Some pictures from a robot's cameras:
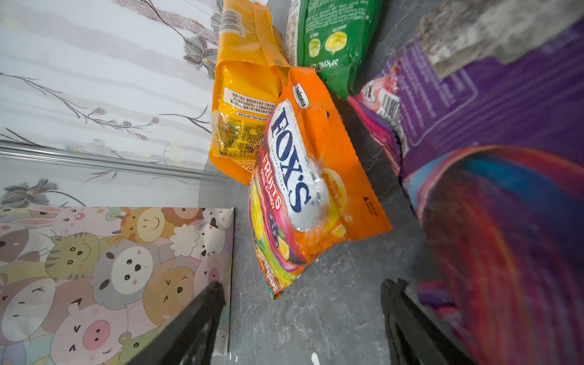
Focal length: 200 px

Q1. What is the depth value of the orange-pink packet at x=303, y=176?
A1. 110 millimetres

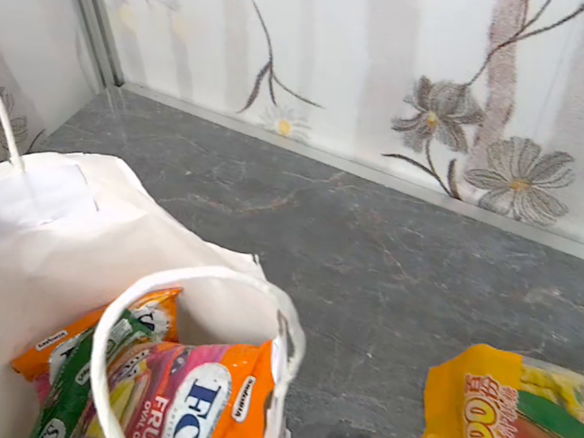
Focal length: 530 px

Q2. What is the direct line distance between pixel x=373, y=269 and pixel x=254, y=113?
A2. 282 millimetres

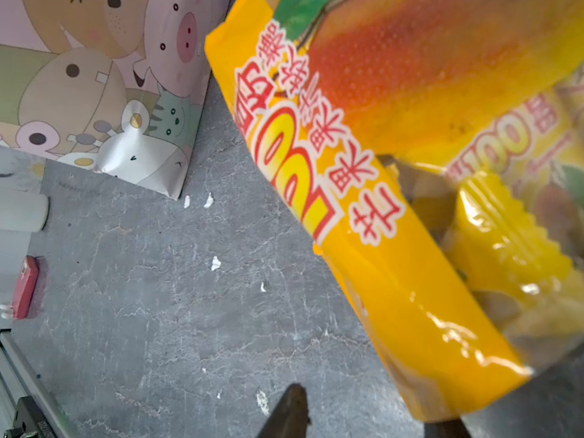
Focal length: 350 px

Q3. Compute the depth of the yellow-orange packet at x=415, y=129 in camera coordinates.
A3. 75 millimetres

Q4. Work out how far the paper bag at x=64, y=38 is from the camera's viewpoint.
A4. 193 millimetres

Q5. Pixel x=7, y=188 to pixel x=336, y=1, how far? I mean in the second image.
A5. 409 millimetres

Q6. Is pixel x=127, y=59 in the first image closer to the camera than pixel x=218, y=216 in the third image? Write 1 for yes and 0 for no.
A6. 0

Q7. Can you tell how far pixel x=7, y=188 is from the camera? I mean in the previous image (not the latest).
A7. 314 millimetres

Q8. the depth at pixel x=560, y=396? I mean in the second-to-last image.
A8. 442 millimetres

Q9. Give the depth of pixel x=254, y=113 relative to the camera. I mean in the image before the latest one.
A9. 750 millimetres

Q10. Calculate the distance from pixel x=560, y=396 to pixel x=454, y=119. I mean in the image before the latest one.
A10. 281 millimetres

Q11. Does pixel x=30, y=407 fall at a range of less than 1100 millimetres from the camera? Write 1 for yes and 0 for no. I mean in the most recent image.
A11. 1

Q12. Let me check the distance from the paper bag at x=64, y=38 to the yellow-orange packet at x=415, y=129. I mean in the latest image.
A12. 190 millimetres

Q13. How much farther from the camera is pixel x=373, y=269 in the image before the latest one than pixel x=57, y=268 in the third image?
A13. 91 millimetres

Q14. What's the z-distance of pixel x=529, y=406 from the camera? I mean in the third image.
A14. 99 millimetres

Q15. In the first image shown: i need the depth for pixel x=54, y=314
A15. 200 millimetres

